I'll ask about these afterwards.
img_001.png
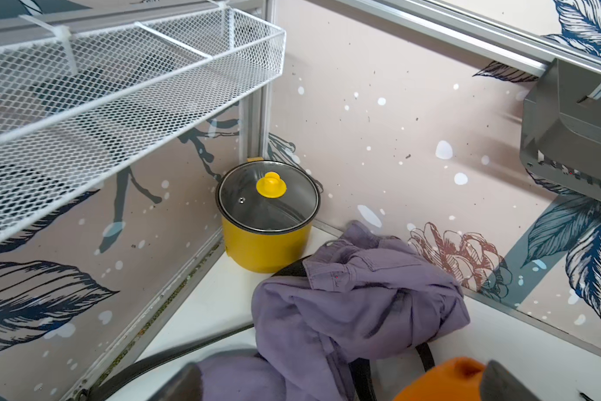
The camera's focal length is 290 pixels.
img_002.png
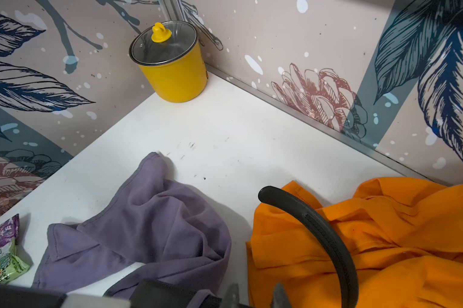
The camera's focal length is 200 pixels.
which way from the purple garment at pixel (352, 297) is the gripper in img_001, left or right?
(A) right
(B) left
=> (B) left
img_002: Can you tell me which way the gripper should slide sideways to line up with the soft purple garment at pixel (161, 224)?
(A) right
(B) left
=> (B) left
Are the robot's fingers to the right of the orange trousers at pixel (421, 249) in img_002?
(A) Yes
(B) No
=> (B) No
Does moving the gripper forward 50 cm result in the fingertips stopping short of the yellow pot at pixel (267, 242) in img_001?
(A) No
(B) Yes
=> (A) No
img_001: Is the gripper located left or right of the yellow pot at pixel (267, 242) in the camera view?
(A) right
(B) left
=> (A) right
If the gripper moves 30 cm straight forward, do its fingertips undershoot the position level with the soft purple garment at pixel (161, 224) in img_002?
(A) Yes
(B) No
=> (B) No
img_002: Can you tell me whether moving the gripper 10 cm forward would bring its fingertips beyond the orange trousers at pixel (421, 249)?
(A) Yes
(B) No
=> (B) No
